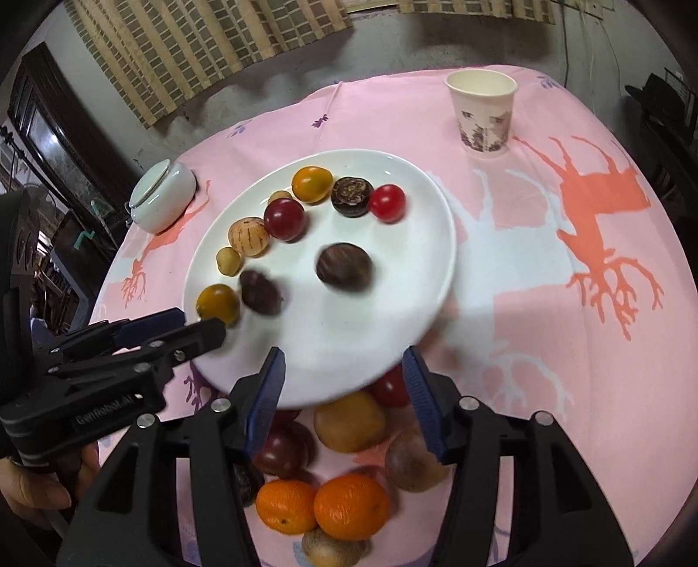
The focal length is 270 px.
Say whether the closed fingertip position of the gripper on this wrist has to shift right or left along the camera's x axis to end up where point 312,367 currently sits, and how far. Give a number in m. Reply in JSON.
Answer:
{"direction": "left", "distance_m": 0.026}

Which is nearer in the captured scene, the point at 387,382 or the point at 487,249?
the point at 387,382

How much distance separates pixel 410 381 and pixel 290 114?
1.607 feet

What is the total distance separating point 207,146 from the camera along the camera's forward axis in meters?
0.486

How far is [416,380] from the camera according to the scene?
0.098 metres

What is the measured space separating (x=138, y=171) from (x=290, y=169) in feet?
4.645

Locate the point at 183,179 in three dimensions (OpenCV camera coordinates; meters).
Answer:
(-0.277, -0.180, 0.370)

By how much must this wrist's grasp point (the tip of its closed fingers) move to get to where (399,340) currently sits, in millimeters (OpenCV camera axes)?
(32, -3, 31)

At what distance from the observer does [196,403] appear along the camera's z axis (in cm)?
21.2

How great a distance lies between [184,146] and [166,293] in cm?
105.8

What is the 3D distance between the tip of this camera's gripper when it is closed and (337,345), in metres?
0.063

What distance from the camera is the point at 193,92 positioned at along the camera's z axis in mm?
686

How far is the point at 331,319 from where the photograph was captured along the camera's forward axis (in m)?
0.204

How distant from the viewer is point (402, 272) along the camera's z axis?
0.203 meters

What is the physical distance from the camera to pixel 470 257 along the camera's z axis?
0.635 feet

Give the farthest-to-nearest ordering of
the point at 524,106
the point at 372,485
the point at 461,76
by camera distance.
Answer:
the point at 524,106, the point at 461,76, the point at 372,485

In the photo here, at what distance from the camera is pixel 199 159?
0.458m

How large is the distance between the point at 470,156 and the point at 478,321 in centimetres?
18.1

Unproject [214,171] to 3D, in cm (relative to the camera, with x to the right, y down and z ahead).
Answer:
(-22.7, -19.7, 39.2)

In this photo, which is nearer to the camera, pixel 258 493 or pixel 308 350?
pixel 258 493

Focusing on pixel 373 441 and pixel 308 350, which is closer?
pixel 373 441

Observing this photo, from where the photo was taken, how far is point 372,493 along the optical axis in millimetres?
119

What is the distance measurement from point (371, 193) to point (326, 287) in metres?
0.094

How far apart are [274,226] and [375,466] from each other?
0.213 metres

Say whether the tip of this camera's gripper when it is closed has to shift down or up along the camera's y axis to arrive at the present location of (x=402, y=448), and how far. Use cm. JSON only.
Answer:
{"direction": "down", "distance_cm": 5.6}

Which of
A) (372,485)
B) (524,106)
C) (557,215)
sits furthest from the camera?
(524,106)

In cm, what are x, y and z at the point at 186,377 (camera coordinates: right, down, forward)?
(-16.4, 9.4, 23.0)
